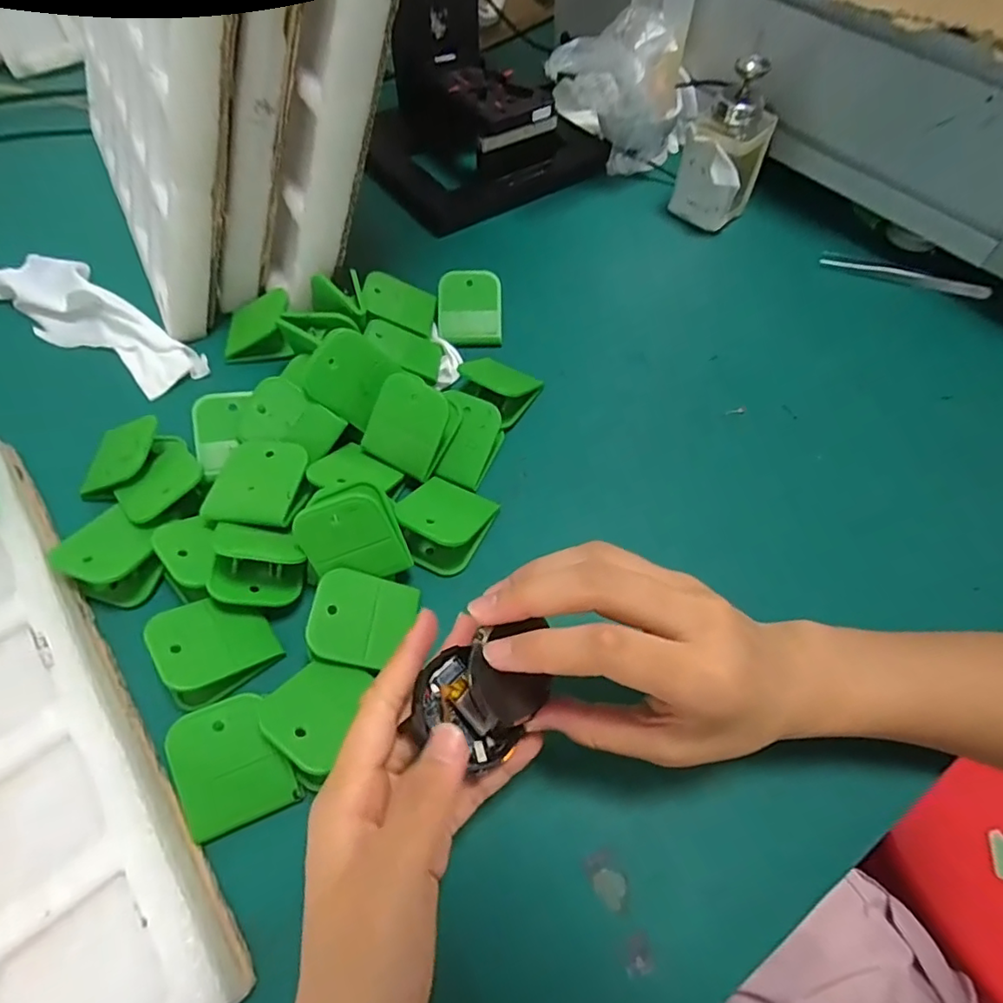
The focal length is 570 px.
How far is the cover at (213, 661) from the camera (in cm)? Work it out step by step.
Opposite edges: (157, 675), (266, 618)
Real span ≈ 6.3 cm
Span in pixels = √((266 - 157)² + (675 - 618)²) = 123 px
Distance = focal length · real span / span in pixels = 570 · 6.3 / 123 = 29.2 cm
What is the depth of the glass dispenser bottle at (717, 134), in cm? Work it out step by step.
Opposite edges: (759, 54), (695, 228)
Real span ≈ 15.1 cm
Span in pixels = √((759 - 695)² + (228 - 54)²) = 185 px
Distance = focal length · real span / span in pixels = 570 · 15.1 / 185 = 46.5 cm
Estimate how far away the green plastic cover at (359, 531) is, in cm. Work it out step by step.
Opposite edges: (305, 556), (397, 521)
Real span ≈ 5.3 cm
Span in pixels = √((397 - 305)² + (556 - 521)²) = 98 px
Distance = focal length · real span / span in pixels = 570 · 5.3 / 98 = 30.8 cm
